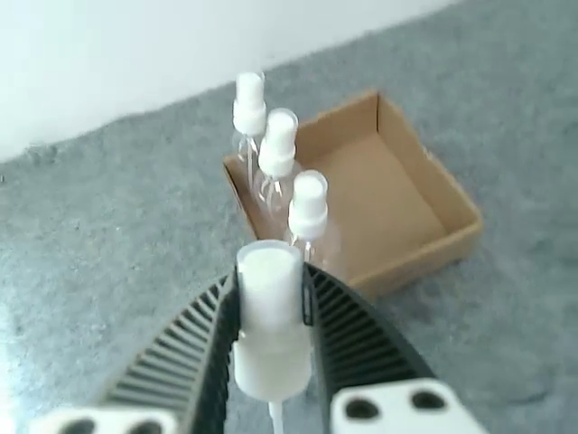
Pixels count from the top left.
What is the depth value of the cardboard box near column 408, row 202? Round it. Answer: 39 cm.
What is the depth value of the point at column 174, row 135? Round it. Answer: 49 cm.
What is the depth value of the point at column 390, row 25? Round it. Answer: 52 cm.
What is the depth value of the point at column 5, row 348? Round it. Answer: 37 cm.
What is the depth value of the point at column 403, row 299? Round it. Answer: 34 cm.
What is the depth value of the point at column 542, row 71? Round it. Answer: 46 cm.
